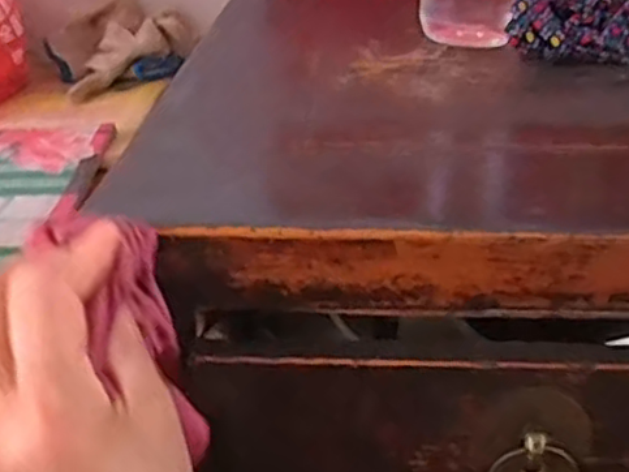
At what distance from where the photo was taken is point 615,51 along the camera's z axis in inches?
19.50

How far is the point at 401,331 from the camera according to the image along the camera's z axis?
0.341 meters

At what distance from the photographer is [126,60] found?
872mm

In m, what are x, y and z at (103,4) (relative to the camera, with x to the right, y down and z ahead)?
(-0.240, -0.266, 0.905)

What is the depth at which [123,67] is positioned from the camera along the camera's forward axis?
0.875 metres

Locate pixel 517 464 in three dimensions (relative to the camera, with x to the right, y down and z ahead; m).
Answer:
(0.081, 0.089, 0.324)

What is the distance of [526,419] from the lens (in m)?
0.319

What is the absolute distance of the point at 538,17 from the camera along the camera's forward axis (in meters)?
0.501

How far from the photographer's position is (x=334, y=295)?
33.0cm

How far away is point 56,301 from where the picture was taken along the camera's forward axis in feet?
0.870

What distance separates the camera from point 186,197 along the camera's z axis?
1.477ft

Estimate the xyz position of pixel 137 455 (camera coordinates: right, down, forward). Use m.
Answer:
(-0.057, 0.070, 0.272)
